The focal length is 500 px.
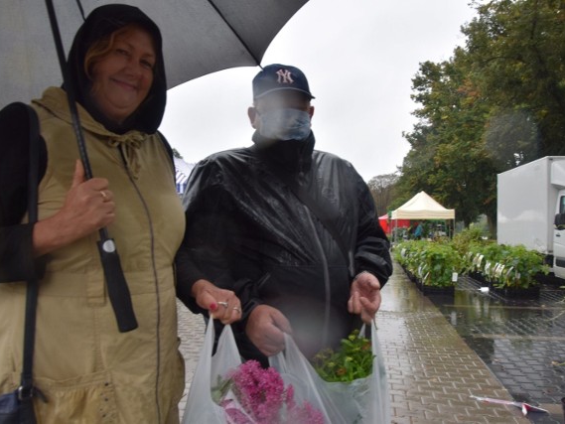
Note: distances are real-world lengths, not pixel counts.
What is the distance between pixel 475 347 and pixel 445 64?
32.2m

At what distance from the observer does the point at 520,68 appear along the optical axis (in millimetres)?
17976

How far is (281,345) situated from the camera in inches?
72.9

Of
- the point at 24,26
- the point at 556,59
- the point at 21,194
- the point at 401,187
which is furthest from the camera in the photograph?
the point at 401,187

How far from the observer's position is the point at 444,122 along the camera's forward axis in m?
33.6

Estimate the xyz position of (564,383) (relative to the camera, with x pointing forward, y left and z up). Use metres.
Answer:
(5.46, -3.06, -1.87)

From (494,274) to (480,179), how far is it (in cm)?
2204

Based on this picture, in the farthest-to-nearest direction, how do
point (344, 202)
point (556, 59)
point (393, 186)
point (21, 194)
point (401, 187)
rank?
point (393, 186)
point (401, 187)
point (556, 59)
point (344, 202)
point (21, 194)

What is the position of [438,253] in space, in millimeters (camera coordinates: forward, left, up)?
(11067, -3432, -918)

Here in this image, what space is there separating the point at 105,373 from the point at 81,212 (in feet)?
1.60

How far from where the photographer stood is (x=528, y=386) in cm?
536

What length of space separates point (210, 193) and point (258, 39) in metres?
0.70

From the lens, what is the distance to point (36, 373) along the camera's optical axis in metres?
1.41

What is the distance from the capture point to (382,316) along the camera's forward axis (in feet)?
30.4

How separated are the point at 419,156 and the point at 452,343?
3333 cm

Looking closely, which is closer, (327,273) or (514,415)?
(327,273)

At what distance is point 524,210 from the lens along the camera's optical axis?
14.9m

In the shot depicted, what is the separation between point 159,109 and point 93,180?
0.56m

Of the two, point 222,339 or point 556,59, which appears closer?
point 222,339

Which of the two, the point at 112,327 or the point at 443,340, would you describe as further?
the point at 443,340

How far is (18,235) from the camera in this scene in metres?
1.35

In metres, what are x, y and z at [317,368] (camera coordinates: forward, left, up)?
(1.88, -0.13, -0.59)

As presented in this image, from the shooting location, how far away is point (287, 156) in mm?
2086
